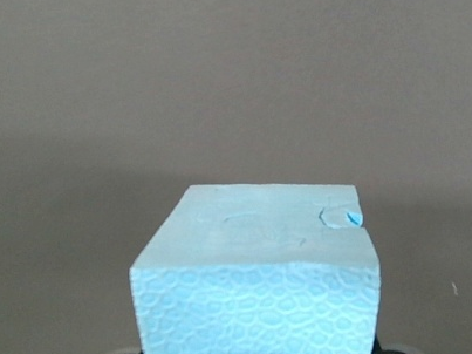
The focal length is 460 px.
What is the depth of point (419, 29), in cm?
29.0
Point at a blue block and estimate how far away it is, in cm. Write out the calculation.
Pixel: (254, 283)
Opposite edges: (136, 315), (376, 315)
Span in the image = 376 - 136 = 240 px
Actual span ≈ 5.8 cm
Depth = focal length · actual span / span in the image = 460 · 5.8 / 240 = 11.1 cm
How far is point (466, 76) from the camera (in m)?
0.295
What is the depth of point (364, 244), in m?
0.118
